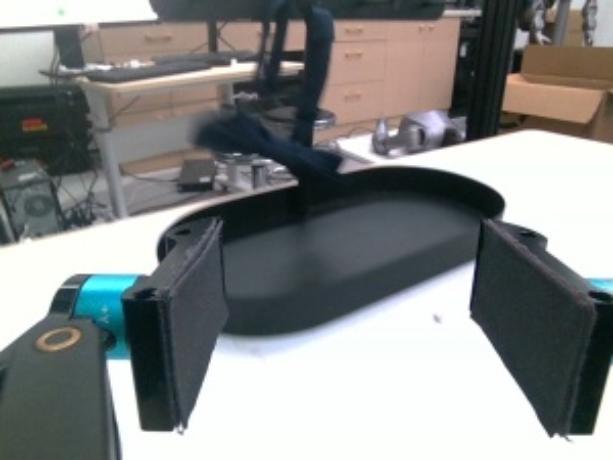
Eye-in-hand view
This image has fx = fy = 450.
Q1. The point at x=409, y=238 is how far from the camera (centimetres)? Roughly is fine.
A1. approx. 38 centimetres

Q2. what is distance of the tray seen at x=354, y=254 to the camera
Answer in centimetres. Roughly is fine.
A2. approx. 36 centimetres

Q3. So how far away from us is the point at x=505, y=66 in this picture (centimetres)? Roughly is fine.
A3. approx. 143 centimetres

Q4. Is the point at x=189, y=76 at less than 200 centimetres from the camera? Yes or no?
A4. yes

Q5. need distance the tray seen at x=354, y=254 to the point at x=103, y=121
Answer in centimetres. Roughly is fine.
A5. approx. 160 centimetres

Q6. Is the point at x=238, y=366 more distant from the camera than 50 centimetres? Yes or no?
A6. no

